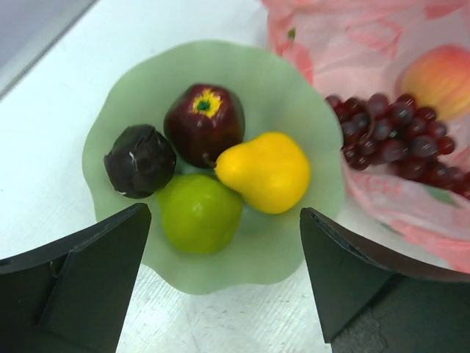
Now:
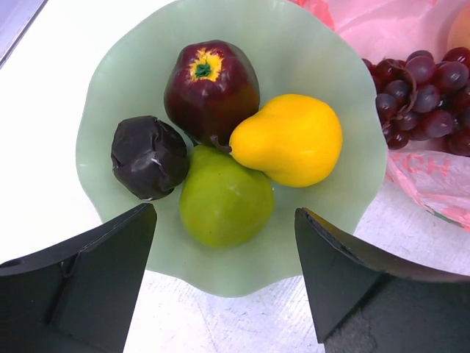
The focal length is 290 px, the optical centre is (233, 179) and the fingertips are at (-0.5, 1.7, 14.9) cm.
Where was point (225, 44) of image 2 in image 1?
[226, 91]
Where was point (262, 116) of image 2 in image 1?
[246, 147]
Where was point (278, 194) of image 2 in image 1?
[248, 215]
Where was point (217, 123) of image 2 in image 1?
[204, 149]
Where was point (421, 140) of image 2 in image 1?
[379, 164]
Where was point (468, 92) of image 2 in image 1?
[413, 128]
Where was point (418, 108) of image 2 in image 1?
[375, 136]
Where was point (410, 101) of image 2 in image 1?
[369, 130]
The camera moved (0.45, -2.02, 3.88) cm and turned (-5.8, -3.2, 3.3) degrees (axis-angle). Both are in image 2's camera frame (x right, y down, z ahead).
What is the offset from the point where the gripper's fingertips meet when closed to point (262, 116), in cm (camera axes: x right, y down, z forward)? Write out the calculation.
In image 1: (246, 147)
Lens distortion: too large to triangulate
Depth ≈ 20.5 cm
Right of the camera = (x − centre x) × depth ÷ focal length = (262 − 233) × 20.5 ÷ 290 = 2.0 cm
Down from the camera = (y − centre y) × depth ÷ focal length = (116 − 179) × 20.5 ÷ 290 = -4.5 cm
From the fingertips = (right, down, depth) − fingertips = (2.0, -4.5, 20.5) − (-0.5, 1.7, 14.9) = (2.5, -6.2, 5.6) cm
Between the fingers? no
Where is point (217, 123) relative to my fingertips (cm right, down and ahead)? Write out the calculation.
In image 1: (204, 149)
Lens distortion: too large to triangulate
Depth ≈ 20.3 cm
Right of the camera = (x − centre x) × depth ÷ focal length = (217 − 233) × 20.3 ÷ 290 = -1.1 cm
Down from the camera = (y − centre y) × depth ÷ focal length = (123 − 179) × 20.3 ÷ 290 = -3.9 cm
From the fingertips = (right, down, depth) − fingertips = (-1.1, -3.9, 20.3) − (-0.5, 1.7, 14.9) = (-0.6, -5.6, 5.4) cm
Between the fingers? no
